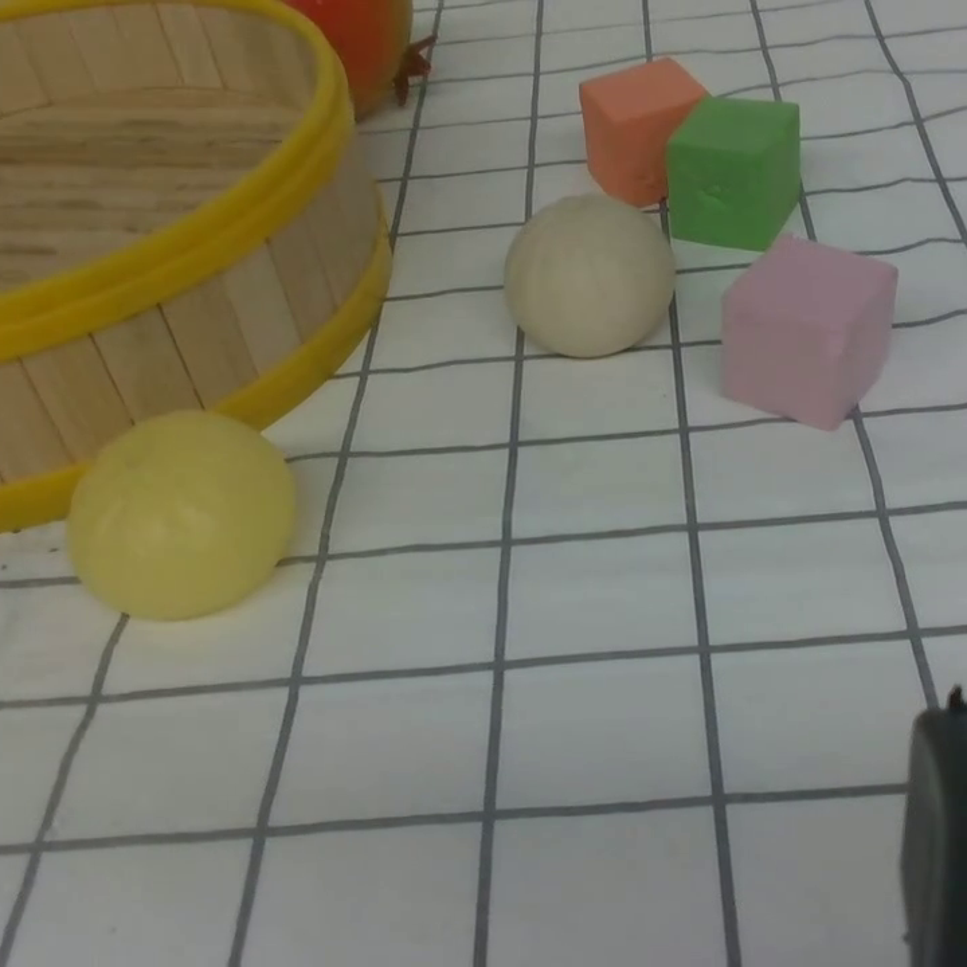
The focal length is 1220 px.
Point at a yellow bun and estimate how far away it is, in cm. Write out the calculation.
Pixel: (180, 515)
Opposite edges: (181, 411), (181, 619)
Size in the image = 619 - 411 = 208 px
True size ≈ 5.2 cm
Depth = focal length × true size / size in the image = 1220 × 5.2 / 208 = 30.5 cm
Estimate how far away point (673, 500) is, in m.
0.319
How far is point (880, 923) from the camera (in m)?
0.229
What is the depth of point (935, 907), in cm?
8.5
